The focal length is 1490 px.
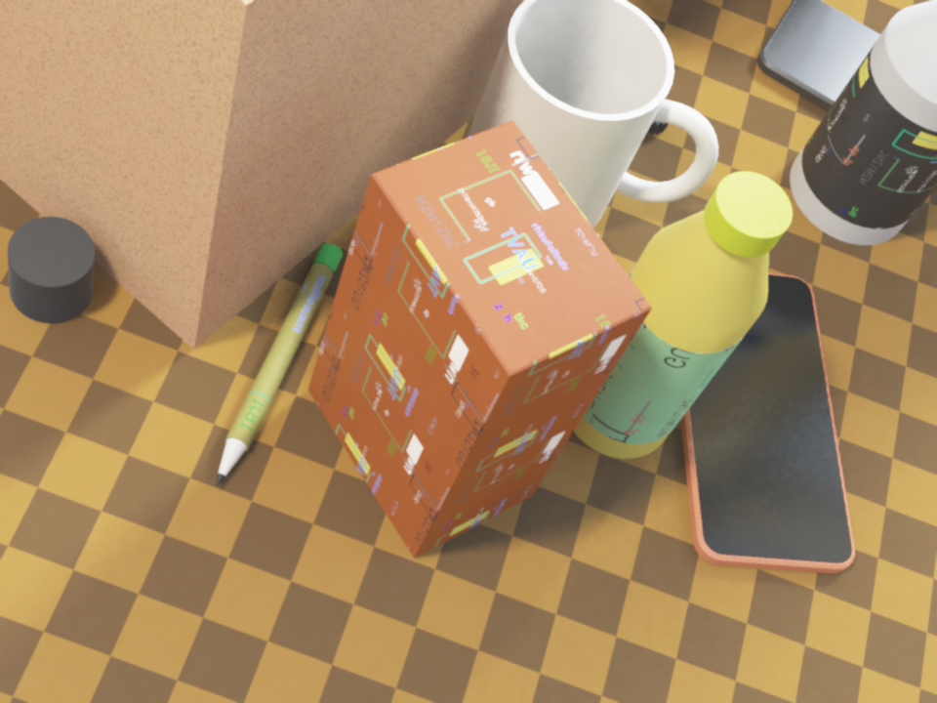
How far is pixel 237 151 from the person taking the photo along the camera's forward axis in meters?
0.546

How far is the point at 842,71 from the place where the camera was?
82.7cm

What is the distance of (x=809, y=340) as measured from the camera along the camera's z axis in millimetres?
728

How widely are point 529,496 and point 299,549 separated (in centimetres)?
10.5

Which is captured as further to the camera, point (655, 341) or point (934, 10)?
point (934, 10)

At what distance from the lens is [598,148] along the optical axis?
0.666 metres

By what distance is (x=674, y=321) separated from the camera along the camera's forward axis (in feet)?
1.919

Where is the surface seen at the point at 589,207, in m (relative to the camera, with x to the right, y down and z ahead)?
(0.057, -0.069, 0.711)

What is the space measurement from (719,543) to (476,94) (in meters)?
0.249

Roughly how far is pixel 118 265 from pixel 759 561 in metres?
0.311

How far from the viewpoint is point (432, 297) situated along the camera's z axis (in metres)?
0.521

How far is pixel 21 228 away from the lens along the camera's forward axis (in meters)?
0.631

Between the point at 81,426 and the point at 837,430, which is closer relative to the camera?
the point at 81,426

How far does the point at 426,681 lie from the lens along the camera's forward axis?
60.5 centimetres

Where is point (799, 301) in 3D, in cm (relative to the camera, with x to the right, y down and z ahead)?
(16.4, -2.5, 73.8)

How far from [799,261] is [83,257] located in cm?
35.7

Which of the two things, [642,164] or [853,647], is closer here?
[853,647]
